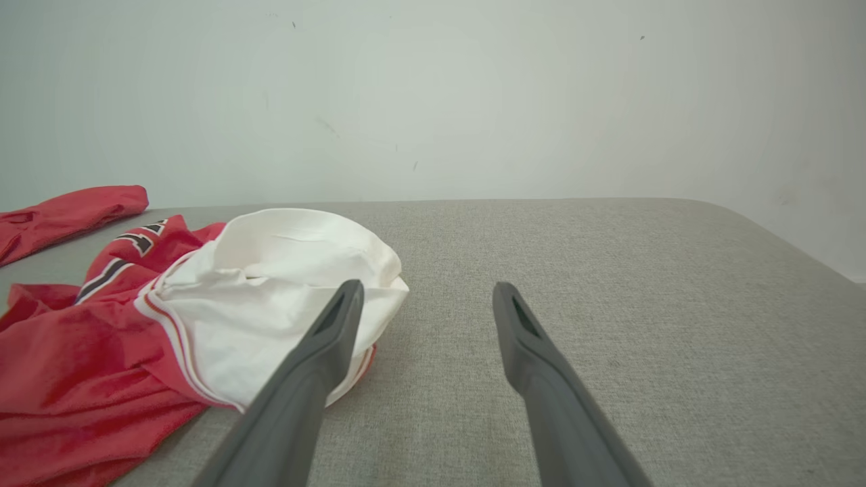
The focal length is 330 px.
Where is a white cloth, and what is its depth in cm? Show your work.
Location: (241, 295)
Endpoints: (189, 381), (378, 238)
Span in pixels = sqrt((378 - 189)**2 + (381 - 238)**2) = 237 px
True span ~ 11.4 cm
Distance from the camera = focal length * true span / span in pixels = 330 * 11.4 / 237 = 15.9 cm
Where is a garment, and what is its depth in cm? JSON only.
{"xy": [73, 214], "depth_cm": 39.2}
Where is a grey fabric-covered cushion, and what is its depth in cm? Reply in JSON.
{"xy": [705, 325], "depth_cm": 21.9}
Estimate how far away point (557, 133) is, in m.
0.563
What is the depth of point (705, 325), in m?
0.220
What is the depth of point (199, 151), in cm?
63.3
